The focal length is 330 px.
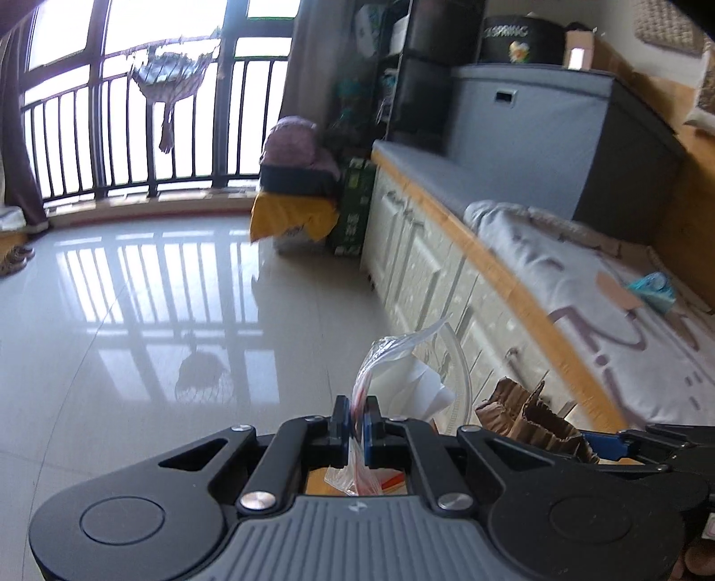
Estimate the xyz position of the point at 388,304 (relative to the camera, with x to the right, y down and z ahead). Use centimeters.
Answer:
(10.0, -6.8, 104.3)

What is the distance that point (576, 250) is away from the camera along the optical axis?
0.47 metres

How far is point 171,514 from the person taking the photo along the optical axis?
1.99 inches

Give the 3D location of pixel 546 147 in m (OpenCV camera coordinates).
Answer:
(0.416, -0.390, 0.567)

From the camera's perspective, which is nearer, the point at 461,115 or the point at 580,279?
the point at 580,279

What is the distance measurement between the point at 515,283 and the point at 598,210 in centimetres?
35.9

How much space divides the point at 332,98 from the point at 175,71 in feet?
2.55

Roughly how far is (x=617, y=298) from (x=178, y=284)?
4.337ft

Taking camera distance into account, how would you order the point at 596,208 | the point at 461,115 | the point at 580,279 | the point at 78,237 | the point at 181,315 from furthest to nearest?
the point at 78,237 > the point at 181,315 > the point at 461,115 > the point at 596,208 > the point at 580,279

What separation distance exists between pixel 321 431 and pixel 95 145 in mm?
2215

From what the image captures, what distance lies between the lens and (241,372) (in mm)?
884

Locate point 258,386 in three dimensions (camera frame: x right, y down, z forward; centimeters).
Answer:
(-26.2, 16.3, 85.7)

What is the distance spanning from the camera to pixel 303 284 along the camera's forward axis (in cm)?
126.1

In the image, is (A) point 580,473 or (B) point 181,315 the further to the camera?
(B) point 181,315

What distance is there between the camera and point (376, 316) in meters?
1.16

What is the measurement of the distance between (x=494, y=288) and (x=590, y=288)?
0.15 m

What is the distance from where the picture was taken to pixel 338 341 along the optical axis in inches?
41.08

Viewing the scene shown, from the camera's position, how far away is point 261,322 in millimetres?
1060

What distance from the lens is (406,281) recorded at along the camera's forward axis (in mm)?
893

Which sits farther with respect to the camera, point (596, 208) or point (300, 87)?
point (300, 87)

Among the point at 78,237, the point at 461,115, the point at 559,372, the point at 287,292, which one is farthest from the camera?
the point at 78,237

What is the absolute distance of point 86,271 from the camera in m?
1.13

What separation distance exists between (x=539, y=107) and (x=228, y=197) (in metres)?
1.59
